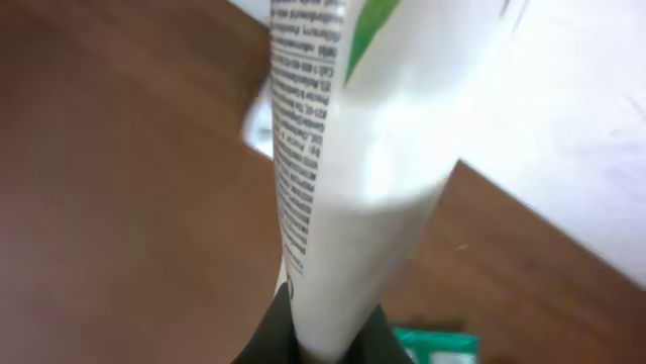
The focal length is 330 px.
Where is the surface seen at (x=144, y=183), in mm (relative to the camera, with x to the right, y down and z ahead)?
(-181, 3, 337)

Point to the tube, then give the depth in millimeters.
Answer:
(343, 152), 57 millimeters

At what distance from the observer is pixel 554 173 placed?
36.7 cm

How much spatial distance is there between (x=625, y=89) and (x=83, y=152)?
49.1cm

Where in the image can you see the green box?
[434,343]

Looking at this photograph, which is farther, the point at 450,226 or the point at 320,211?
the point at 450,226

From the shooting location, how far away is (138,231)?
32.4 centimetres

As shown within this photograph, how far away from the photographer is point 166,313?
309mm

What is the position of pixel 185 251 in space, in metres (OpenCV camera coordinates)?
(-0.135, 0.071, 0.328)

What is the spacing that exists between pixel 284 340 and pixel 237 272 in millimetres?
291

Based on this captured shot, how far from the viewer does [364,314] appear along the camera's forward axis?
0.221ft

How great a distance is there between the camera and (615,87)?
0.259m

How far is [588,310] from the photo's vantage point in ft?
1.368

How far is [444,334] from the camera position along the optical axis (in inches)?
14.11

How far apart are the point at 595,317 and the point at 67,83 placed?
0.686 metres

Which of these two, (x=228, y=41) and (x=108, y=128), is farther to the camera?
(x=228, y=41)

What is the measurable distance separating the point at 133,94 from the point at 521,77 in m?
0.394

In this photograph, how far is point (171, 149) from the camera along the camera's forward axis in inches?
13.89

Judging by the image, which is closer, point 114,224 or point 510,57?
point 510,57
